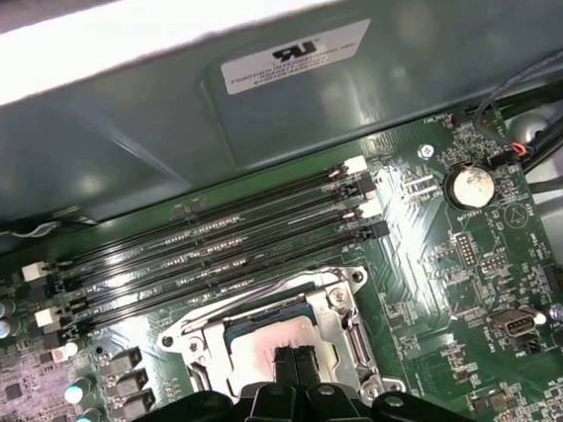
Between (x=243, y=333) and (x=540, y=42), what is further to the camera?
(x=243, y=333)

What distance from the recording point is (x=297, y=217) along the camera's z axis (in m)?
0.19

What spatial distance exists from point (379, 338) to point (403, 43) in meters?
0.14

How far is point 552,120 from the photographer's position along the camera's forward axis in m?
0.21

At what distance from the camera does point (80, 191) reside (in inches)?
5.10

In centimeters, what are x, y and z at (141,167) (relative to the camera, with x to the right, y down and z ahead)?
(-4.5, -1.4, 12.4)

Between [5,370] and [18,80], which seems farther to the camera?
[5,370]

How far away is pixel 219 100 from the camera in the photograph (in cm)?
8.9

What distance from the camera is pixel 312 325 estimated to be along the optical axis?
0.18 m

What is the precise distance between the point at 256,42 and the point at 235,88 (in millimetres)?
19

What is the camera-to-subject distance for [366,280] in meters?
0.19

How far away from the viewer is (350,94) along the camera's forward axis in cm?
11.9

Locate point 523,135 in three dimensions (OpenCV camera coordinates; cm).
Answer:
(13.0, -4.0, 21.1)

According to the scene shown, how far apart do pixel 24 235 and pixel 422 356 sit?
0.609 ft

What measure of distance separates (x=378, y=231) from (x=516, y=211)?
2.91 inches

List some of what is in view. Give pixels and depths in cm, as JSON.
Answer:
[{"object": "socket", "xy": [336, 307], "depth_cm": 18.2}, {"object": "cpu", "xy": [257, 347], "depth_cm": 17.7}]

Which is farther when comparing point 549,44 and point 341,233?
point 341,233

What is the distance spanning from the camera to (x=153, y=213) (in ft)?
0.60
